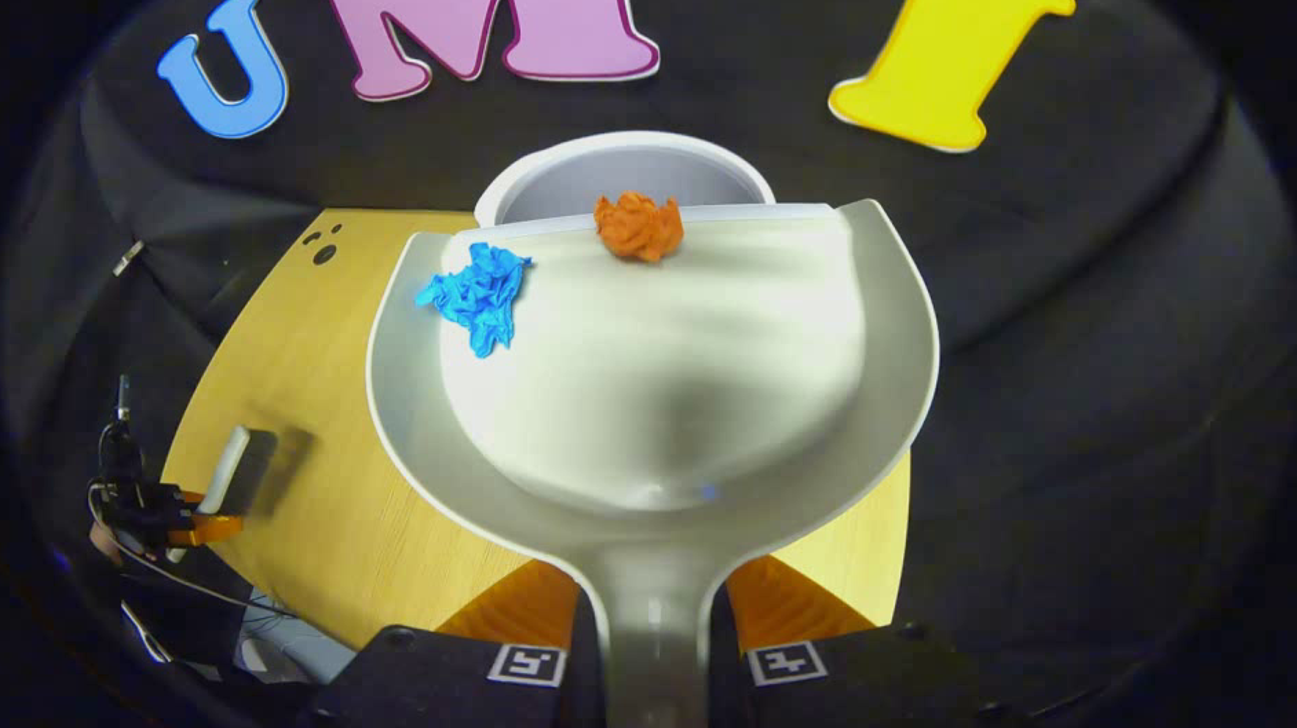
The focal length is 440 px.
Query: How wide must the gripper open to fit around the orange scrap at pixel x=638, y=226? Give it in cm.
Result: 3.5cm.
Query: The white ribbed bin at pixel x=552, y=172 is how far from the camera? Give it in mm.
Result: 366mm.
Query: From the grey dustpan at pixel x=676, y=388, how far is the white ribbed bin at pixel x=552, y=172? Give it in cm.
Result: 30.3cm.
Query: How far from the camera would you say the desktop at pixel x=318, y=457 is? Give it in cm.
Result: 43.5cm.
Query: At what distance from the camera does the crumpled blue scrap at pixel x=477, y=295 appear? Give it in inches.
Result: 6.5in.
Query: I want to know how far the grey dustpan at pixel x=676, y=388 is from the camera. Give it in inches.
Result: 6.1in.
